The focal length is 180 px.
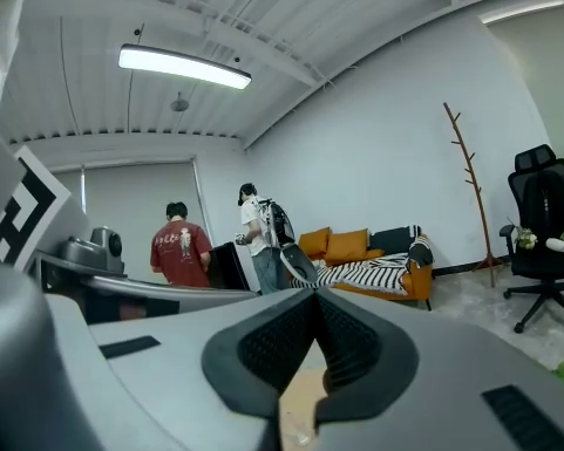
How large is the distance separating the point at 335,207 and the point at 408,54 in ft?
6.953

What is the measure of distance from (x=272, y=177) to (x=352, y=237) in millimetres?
1738

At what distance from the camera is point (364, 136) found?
1.759m

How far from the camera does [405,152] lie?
1478mm

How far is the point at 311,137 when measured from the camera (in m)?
2.304

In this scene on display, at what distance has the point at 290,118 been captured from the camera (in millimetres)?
2496

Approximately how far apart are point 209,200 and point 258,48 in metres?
2.276

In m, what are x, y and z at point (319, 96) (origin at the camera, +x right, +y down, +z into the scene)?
(0.461, -1.790, 2.035)

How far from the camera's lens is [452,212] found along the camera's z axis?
4.184 ft

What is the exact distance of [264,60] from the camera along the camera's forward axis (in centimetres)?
137.0

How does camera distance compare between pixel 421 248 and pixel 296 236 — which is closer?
pixel 421 248

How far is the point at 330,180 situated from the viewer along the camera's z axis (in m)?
2.250

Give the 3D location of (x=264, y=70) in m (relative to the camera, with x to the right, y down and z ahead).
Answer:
(-0.301, -1.852, 1.707)

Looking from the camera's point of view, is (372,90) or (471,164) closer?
(471,164)

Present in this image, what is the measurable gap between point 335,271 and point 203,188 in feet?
7.824

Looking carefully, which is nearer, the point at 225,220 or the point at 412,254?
the point at 412,254

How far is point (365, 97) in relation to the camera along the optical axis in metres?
1.605

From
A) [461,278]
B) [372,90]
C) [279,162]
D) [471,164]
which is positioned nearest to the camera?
[471,164]

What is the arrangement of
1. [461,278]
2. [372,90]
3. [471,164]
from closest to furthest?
1. [471,164]
2. [461,278]
3. [372,90]

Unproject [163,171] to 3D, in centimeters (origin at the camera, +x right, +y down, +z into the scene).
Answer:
(-191.0, -78.9, 257.5)

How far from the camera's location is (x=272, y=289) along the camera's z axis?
184.6 cm

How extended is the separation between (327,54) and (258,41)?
2.950ft

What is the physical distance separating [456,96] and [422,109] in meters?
0.386
